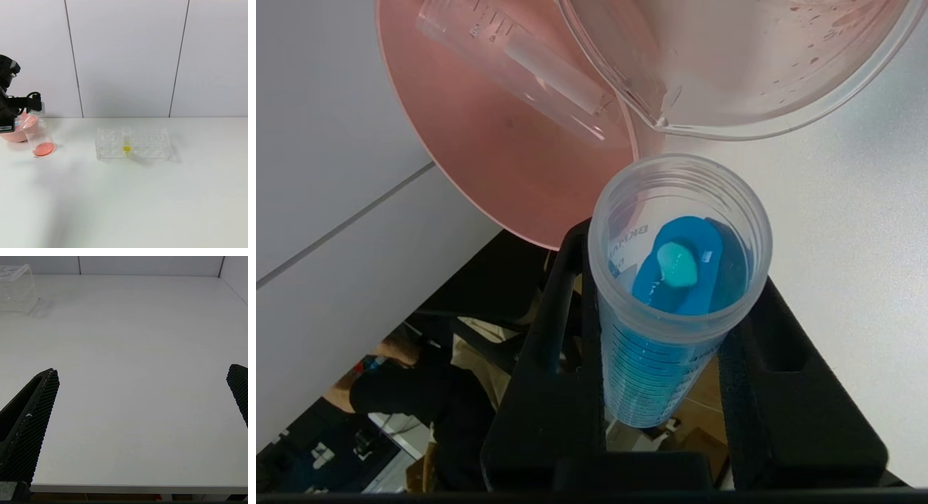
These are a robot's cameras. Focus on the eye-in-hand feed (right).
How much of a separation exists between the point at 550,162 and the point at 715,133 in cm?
18.0

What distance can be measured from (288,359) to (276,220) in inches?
8.23

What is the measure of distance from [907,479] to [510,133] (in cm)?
38.7

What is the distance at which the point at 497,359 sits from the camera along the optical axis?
991 mm

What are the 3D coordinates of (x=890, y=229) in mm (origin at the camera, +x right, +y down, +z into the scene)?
(146, -11, 212)

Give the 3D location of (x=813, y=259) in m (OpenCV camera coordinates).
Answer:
(0.127, 0.005, 0.251)

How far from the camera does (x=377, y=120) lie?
0.337m

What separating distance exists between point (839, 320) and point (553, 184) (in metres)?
0.194

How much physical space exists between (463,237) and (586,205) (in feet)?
1.517

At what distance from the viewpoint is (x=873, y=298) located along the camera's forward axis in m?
0.243

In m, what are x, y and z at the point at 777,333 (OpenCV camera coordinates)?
(0.036, 0.016, 0.086)

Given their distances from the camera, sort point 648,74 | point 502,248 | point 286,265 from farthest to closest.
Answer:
1. point 502,248
2. point 286,265
3. point 648,74

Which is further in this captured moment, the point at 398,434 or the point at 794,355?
the point at 398,434

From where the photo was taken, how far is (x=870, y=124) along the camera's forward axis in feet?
0.611

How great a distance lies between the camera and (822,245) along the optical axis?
0.241 metres

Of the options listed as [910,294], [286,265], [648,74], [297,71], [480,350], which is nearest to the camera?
[648,74]

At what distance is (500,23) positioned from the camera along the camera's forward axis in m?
0.209

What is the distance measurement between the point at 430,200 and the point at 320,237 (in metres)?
0.133

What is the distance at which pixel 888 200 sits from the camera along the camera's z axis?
0.665ft

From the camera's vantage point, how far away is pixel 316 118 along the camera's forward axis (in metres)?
0.293

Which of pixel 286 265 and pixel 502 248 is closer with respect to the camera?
pixel 286 265

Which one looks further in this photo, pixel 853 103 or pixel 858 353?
pixel 858 353

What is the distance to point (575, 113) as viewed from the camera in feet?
0.745
